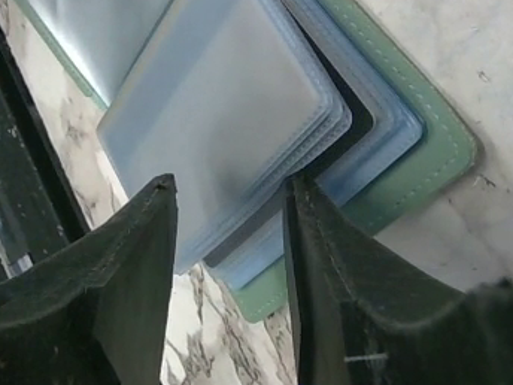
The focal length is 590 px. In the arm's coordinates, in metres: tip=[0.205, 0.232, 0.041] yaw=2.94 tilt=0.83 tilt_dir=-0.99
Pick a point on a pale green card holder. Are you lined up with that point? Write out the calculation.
Pale green card holder: at (448, 149)
Going straight down, the gripper lands at: (251, 179)
Gap right in the picture ≈ 0.044 m
Gap up in the picture ≈ 0.012 m
Picture right, in the arm's axes = (cos(yaw), sin(yaw)) = (cos(2.94), sin(2.94)) = (-0.980, 0.200)
Picture up, in the arm's axes = (-sin(yaw), cos(yaw)) = (-0.200, -0.980)
Move = gap right × picture right + gap up × picture up = 0.044 × (-0.980, 0.200) + 0.012 × (-0.200, -0.980) = (-0.046, -0.003) m
Goal = tip + move = (0.205, 0.232) + (-0.046, -0.003) = (0.159, 0.229) m
Distance to move = √((-0.046)² + (-0.003)²) = 0.046 m
Lined up (within 0.02 m)? 0.046 ≥ 0.02, so no
